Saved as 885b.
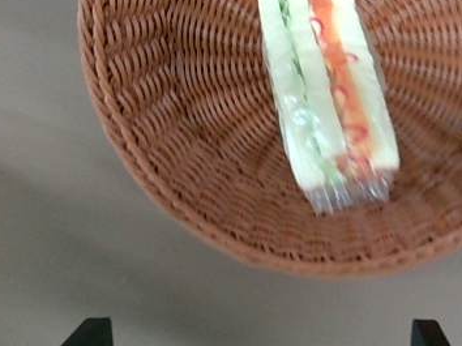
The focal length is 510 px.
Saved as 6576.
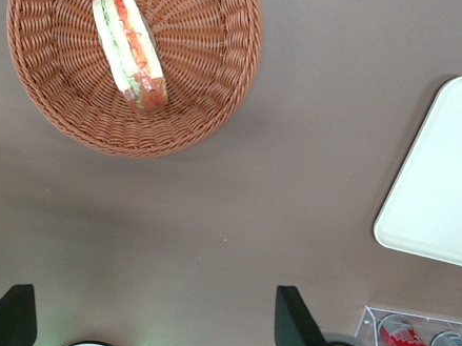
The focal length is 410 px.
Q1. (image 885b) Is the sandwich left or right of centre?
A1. Right

